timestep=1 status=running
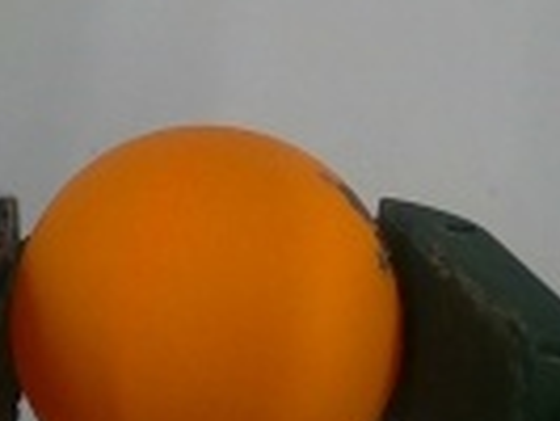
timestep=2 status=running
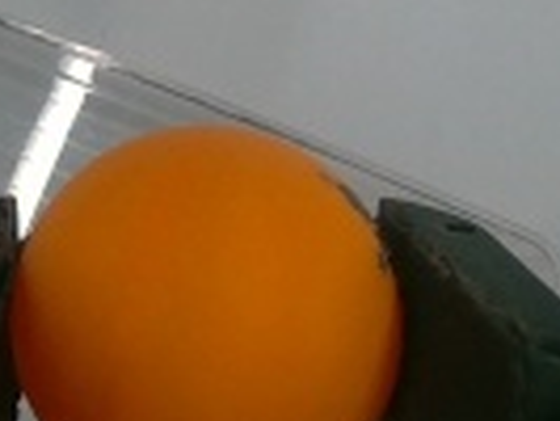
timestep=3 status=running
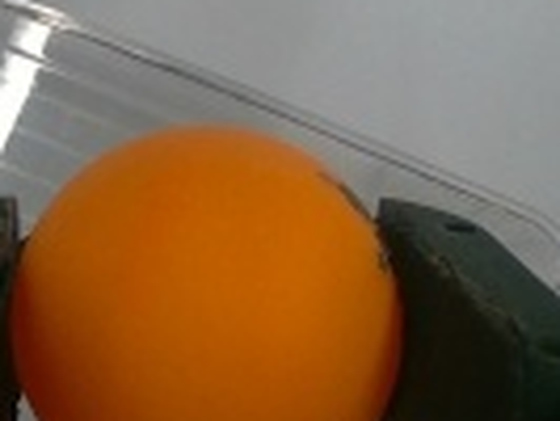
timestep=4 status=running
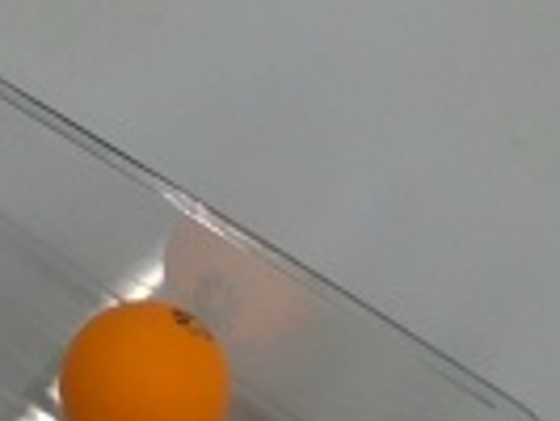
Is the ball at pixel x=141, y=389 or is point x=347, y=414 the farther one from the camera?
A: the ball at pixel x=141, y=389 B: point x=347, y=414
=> B: point x=347, y=414
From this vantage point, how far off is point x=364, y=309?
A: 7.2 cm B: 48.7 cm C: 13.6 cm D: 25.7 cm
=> D: 25.7 cm
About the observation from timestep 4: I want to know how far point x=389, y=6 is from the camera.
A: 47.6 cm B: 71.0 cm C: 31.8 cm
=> C: 31.8 cm
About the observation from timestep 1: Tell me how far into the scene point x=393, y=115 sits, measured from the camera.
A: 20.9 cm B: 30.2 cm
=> B: 30.2 cm
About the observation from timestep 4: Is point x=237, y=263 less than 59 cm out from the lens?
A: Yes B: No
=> A: Yes
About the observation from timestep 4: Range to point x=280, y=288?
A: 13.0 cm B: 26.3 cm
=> B: 26.3 cm
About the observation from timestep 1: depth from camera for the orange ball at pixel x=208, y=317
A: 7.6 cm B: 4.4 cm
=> A: 7.6 cm
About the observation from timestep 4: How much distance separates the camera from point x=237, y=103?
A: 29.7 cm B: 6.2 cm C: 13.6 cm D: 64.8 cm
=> A: 29.7 cm
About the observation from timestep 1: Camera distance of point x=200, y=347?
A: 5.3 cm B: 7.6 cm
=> B: 7.6 cm
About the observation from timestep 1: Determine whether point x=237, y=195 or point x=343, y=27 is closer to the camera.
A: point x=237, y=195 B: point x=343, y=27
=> A: point x=237, y=195
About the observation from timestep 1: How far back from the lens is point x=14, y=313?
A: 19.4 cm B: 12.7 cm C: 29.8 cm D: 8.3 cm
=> D: 8.3 cm
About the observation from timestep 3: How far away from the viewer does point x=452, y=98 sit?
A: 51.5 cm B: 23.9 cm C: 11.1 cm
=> B: 23.9 cm
